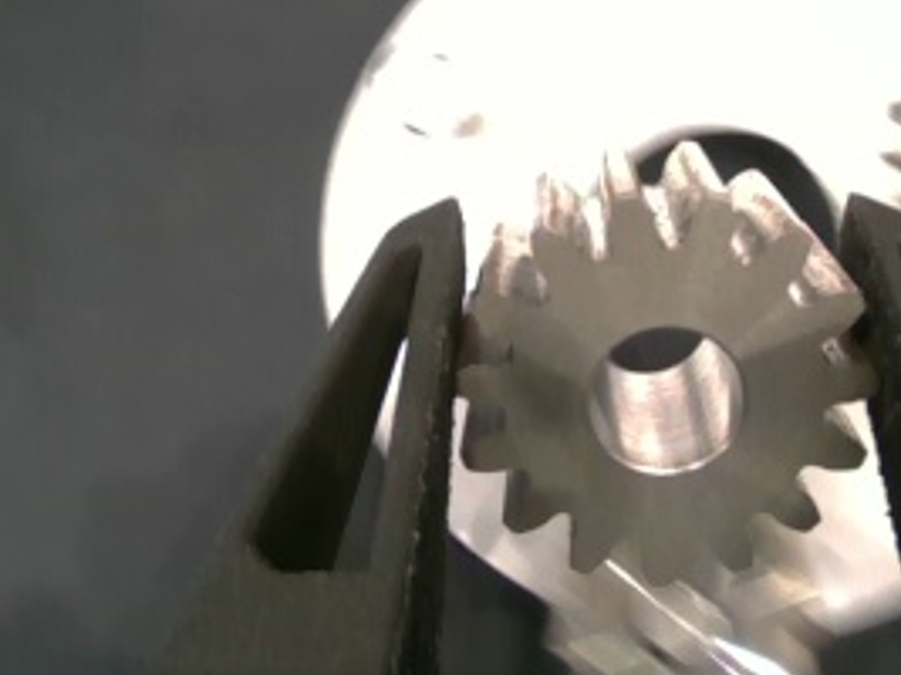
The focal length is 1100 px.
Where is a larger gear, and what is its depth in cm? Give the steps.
Position in the image: (649, 322)
Endpoints: (655, 188), (674, 579)
Apparent span = sqrt((674 - 655)**2 + (579 - 188)**2) = 391 px
True span ~ 4.0 cm
Distance = focal length * true span / apparent span = 1100 * 4.0 / 391 = 11.3 cm
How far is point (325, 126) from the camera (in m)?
0.21
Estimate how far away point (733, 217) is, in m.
0.10
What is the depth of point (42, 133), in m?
0.22
